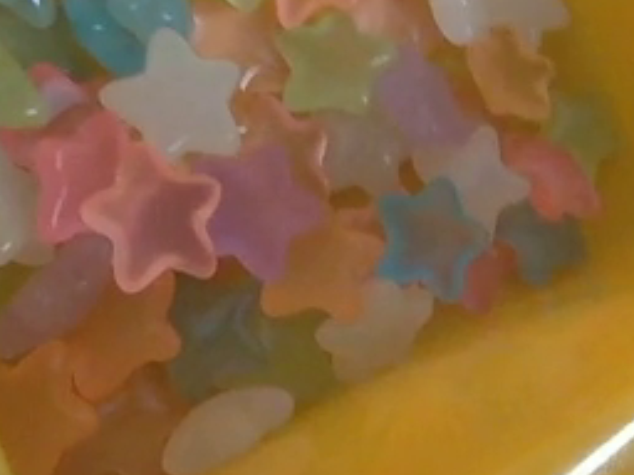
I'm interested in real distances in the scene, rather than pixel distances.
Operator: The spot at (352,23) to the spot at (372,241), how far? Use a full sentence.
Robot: Going straight from the spot at (352,23) to the spot at (372,241) covers 0.039 m.
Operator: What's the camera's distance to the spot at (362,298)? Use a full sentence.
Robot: Measured from the camera, the spot at (362,298) is 0.156 m away.
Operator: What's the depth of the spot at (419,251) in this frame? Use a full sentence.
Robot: The scene depth at the spot at (419,251) is 0.162 m.
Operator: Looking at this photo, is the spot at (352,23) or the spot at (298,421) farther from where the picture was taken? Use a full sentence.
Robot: When the spot at (352,23) and the spot at (298,421) are compared by camera distance, the farther is the spot at (352,23).
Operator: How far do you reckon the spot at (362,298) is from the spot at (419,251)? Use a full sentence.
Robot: The spot at (362,298) and the spot at (419,251) sit about 0.014 m from each other.
